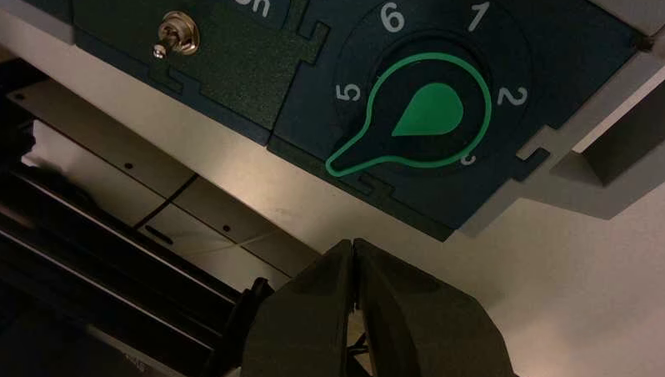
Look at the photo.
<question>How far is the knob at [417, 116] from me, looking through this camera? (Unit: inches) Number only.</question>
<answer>4.8</answer>
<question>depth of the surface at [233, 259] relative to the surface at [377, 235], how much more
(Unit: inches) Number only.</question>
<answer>7.0</answer>
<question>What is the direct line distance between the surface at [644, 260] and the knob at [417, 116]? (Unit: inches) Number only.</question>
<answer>10.0</answer>
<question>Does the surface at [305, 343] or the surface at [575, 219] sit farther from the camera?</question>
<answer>surface at [575, 219]</answer>
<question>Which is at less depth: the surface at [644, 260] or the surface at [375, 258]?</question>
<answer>surface at [375, 258]</answer>
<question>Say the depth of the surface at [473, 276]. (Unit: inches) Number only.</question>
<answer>11.9</answer>
